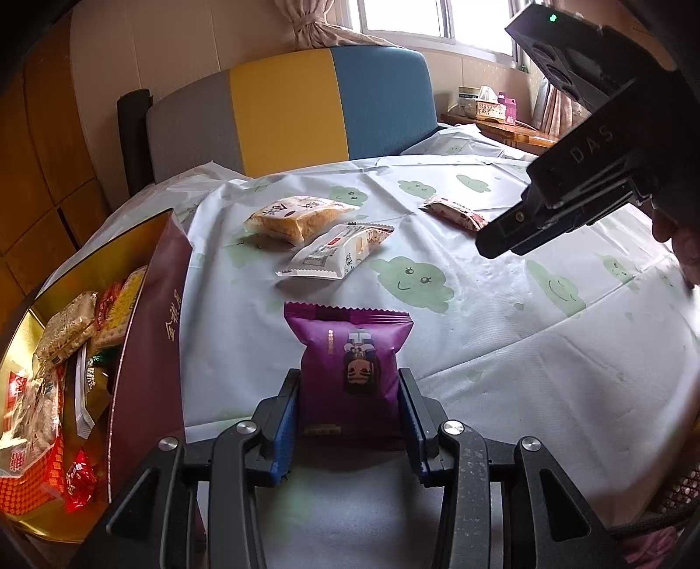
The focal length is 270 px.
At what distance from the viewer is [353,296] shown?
174mm

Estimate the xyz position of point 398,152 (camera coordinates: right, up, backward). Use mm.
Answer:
(188, 570, -873)

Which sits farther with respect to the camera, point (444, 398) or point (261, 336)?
point (261, 336)

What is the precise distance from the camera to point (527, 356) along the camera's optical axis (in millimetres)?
127

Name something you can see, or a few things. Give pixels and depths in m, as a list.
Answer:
- tissue box [490,105]: 0.824 m
- purple snack packet [350,363]: 0.099 m

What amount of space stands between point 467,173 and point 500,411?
384mm

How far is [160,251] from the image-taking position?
14.9 cm

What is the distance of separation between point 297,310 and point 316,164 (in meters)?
0.901

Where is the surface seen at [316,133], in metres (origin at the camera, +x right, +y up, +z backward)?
(-0.111, 0.599, -0.795)

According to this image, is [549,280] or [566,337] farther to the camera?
[549,280]

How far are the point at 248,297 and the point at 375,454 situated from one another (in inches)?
5.21

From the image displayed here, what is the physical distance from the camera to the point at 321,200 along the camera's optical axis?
25.5 centimetres

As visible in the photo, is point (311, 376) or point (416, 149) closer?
point (311, 376)

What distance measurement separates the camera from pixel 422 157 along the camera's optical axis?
16.55 inches

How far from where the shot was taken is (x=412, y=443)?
3.06 inches

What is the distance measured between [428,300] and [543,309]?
8.6 cm

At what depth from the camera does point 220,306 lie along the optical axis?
17.6cm

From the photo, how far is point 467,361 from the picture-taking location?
13.1 cm
